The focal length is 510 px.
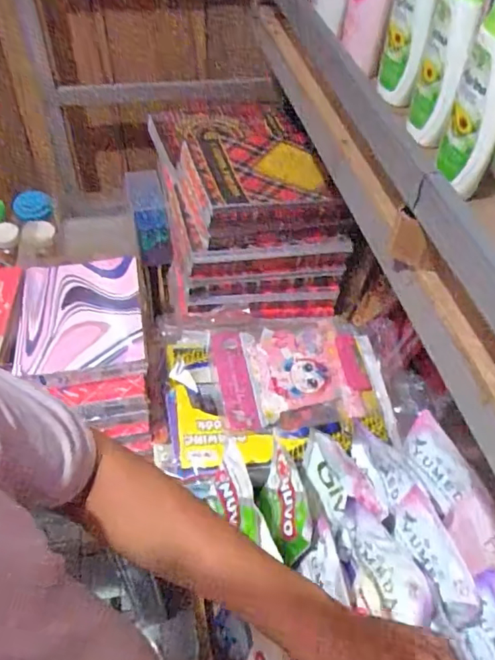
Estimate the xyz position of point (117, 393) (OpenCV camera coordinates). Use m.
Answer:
(-0.165, 0.080, 0.649)

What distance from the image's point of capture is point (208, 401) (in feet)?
2.400

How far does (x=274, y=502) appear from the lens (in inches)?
24.53

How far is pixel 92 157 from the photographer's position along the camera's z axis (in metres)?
0.986

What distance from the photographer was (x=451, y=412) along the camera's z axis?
0.809m

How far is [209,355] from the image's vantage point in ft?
2.536

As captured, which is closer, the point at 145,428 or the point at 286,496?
the point at 286,496

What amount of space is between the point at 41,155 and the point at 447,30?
2.560 ft

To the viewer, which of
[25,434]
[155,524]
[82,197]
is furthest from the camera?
[82,197]

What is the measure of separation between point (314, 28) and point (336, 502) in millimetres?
572

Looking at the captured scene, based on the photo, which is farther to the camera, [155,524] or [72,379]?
[72,379]

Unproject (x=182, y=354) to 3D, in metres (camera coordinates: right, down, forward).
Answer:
(-0.098, 0.037, 0.770)

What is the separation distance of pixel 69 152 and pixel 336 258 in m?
0.568

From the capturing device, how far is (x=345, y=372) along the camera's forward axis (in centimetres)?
76.8

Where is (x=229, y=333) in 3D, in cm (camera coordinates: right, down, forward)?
(-2.8, 0.6, 78.3)

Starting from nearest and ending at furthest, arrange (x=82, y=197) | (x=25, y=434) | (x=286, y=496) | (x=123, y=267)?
(x=25, y=434) → (x=286, y=496) → (x=123, y=267) → (x=82, y=197)

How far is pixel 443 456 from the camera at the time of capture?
2.002 ft

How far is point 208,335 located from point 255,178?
241mm

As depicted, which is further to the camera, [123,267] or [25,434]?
[123,267]

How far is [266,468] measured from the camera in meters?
0.677

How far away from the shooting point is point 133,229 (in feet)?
3.133

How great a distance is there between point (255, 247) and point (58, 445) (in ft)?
1.383

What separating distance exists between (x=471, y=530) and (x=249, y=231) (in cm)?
46.1
